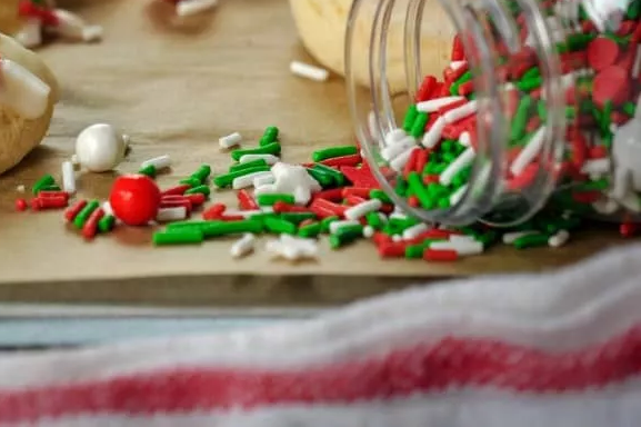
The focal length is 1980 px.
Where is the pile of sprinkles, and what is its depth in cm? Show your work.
Position in the image: (291, 207)
Edges: (20, 198), (580, 225)
Apparent size = √((580 − 20)² + (225 − 198)²) = 561 px
True size ≈ 7.7 cm
Distance from the camera = focal length × true size / apparent size = 1980 × 7.7 / 561 = 27.2 cm
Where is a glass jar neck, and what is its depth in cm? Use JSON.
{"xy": [481, 45], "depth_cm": 25.4}
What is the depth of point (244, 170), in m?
0.283
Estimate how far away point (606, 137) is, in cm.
25.5
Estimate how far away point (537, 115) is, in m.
0.255
